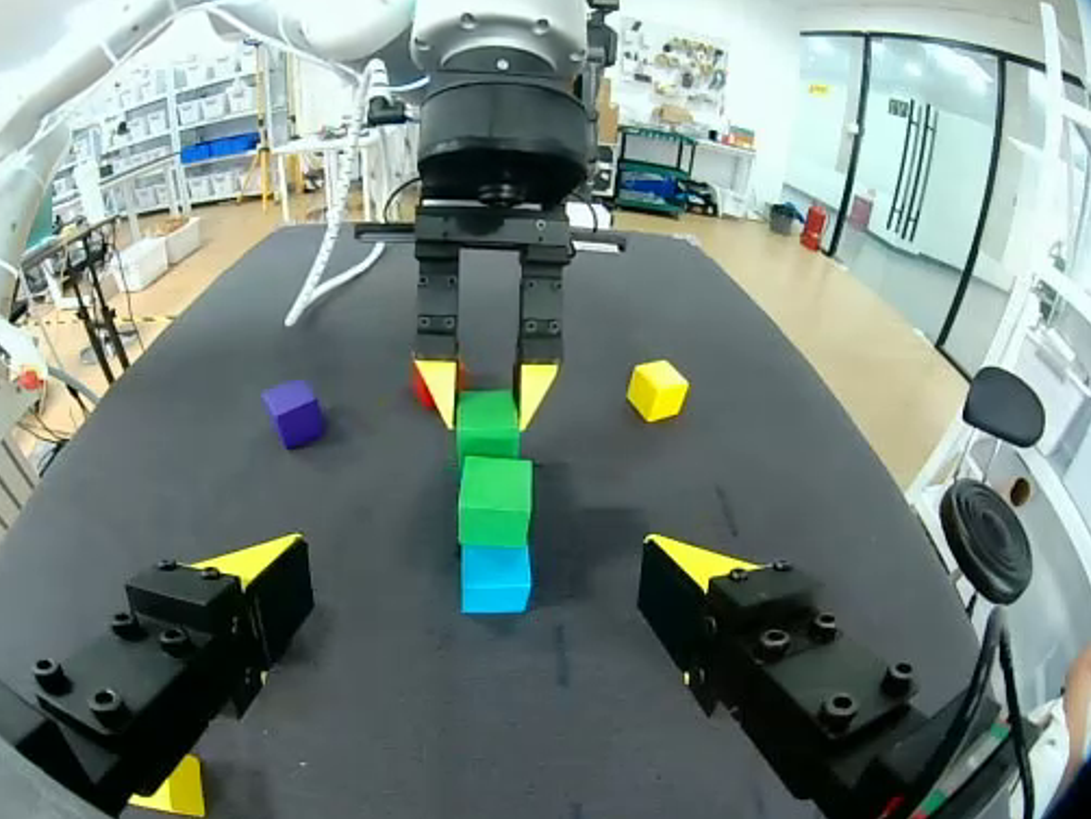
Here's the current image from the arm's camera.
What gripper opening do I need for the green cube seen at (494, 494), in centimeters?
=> 3.0 centimeters
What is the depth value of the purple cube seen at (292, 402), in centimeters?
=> 27.3 centimeters
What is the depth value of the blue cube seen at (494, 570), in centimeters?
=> 19.0 centimeters
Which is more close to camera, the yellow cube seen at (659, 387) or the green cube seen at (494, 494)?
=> the green cube
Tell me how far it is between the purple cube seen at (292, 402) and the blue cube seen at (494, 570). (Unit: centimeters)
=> 16.8 centimeters
